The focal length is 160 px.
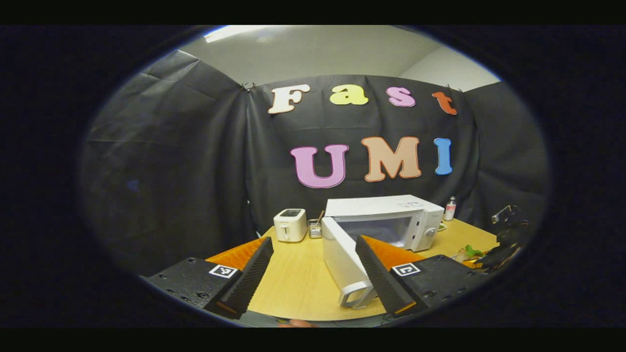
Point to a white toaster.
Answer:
(289, 225)

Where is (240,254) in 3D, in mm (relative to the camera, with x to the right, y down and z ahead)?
(-57, 69, 99)

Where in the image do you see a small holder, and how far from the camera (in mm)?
[314,228], 841 mm

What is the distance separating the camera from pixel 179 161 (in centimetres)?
52.9

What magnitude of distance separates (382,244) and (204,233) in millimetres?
817

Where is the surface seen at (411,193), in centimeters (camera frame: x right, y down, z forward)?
(60.3, 11.8, 82.7)

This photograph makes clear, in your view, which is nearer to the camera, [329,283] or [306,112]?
[329,283]

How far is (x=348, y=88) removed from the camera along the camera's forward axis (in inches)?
31.51

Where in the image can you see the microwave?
(393, 221)

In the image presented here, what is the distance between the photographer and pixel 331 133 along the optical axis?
852 millimetres

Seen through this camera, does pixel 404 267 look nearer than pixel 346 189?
Yes

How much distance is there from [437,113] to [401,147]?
44.9 centimetres

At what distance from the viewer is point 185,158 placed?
558 mm

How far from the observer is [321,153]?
0.87 metres

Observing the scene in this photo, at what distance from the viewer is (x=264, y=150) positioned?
90.2 cm

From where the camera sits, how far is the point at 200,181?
63.5 cm

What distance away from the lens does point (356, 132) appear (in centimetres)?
83.7

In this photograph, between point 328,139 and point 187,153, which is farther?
point 328,139

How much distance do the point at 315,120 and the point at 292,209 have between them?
59.3 cm

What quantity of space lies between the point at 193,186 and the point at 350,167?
0.83 metres
